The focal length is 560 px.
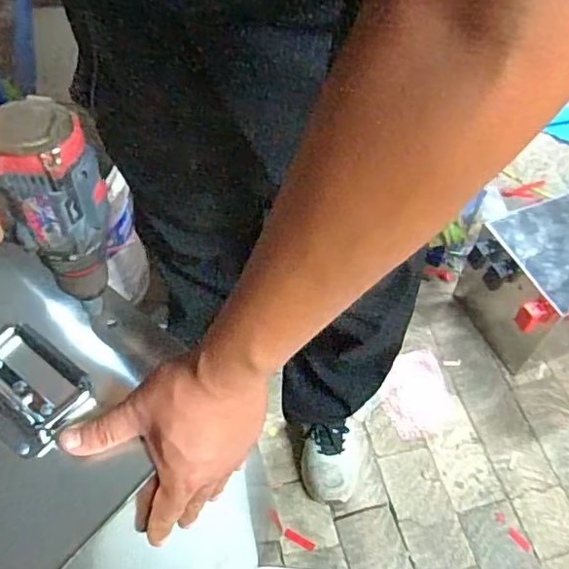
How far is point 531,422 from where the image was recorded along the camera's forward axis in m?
1.136

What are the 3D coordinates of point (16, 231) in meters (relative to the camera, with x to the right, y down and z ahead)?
(-0.174, -0.033, 0.379)

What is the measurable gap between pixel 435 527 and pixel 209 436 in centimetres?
79.0

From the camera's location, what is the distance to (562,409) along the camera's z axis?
1.201 metres

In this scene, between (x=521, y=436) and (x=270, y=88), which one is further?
(x=521, y=436)

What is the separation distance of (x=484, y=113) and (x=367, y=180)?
5.5 centimetres

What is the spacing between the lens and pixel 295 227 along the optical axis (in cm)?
29.1

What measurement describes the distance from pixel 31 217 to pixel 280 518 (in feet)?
2.673

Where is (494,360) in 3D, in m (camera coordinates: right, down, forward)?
(0.472, 0.171, 1.231)

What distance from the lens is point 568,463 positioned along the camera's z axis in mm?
1093

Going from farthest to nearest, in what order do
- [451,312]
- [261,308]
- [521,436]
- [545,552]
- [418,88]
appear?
[451,312] → [521,436] → [545,552] → [261,308] → [418,88]

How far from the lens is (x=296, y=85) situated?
15.99 inches

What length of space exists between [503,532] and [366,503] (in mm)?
266

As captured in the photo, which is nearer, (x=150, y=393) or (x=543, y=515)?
(x=150, y=393)

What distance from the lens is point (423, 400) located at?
45.99 inches

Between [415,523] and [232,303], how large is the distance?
0.851 metres

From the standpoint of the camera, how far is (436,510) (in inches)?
40.50

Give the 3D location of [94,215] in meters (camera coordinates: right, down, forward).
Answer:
(-0.125, -0.044, 0.387)

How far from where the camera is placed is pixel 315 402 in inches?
39.85

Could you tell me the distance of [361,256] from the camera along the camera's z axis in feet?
0.919

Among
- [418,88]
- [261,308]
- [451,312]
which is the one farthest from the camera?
[451,312]

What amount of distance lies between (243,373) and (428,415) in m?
0.890

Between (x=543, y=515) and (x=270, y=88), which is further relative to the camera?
(x=543, y=515)
